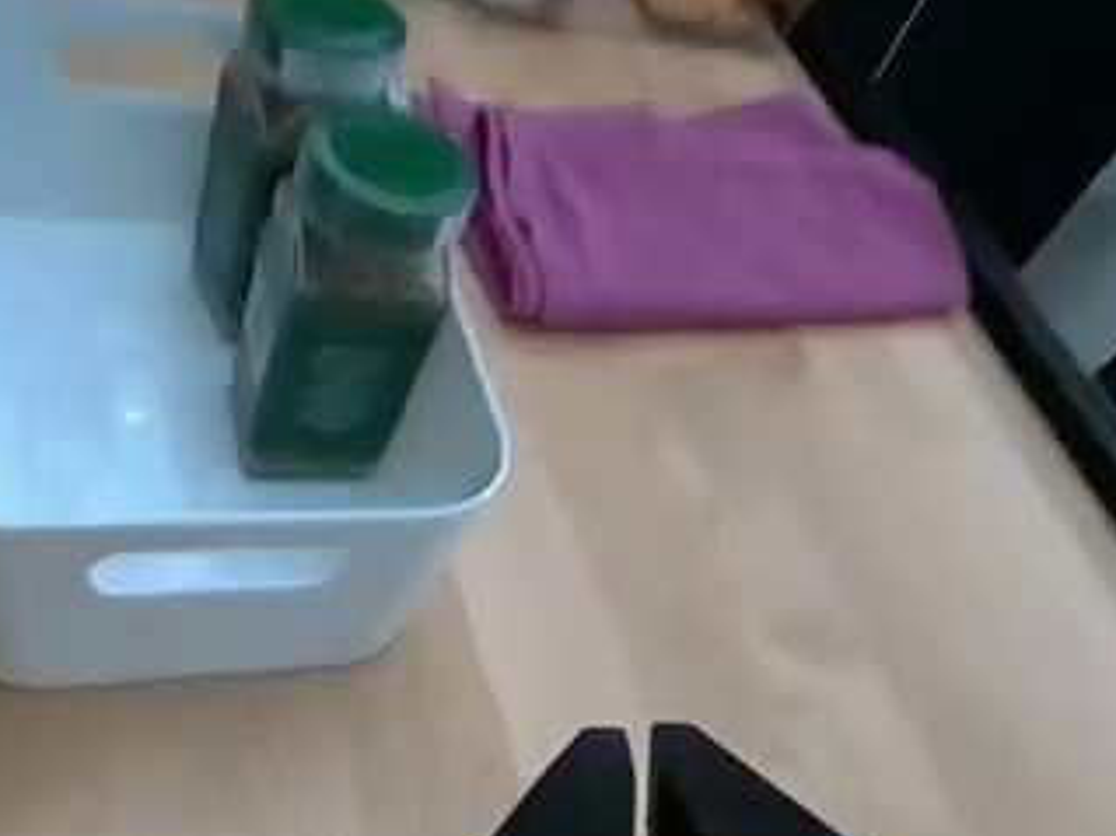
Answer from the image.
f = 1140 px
Question: Before I do anything, I need to know how wide the lid near (390,183) is.
Answer: roughly 4.2 cm

Question: How far apart are the lid near (390,183) and the white bin near (124,564) in real space, point to point?
Answer: roughly 11.1 cm

Question: How far is the white bin near (124,564) from me, looking through this camera?
Answer: roughly 25.1 cm

